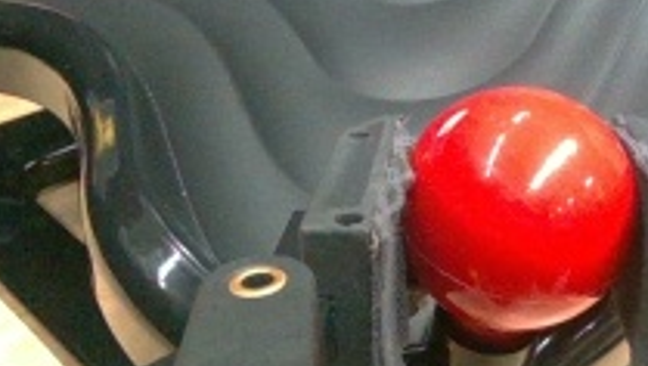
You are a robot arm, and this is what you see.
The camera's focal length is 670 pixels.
Looking through the camera, the red ball knob @ [522, 203] is about 79 millimetres away.
The spot at [72, 144] lies at roughly 323 millimetres from the camera.
Seen from the camera, the spot at [435, 60] lies at a depth of 180 millimetres.
distance from the spot at [355, 200] to the red ball knob @ [522, 203] is roughly 20 millimetres
The spot at [441, 293] has a depth from the camera of 87 millimetres.
As the crow flies, the spot at [435, 60] to the spot at [506, 196] is 106 millimetres.
Comparing how far the spot at [355, 200] and the spot at [23, 122] are from the camera, the farther is the spot at [23, 122].
